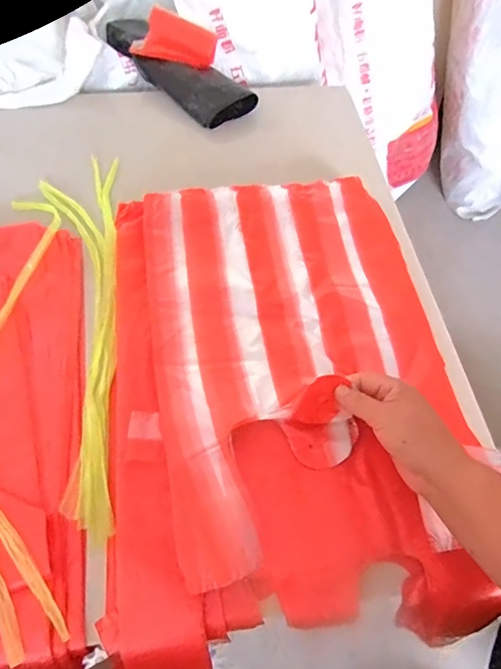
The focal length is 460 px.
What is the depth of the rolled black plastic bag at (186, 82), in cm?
80.4
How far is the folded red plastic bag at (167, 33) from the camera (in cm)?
79.0
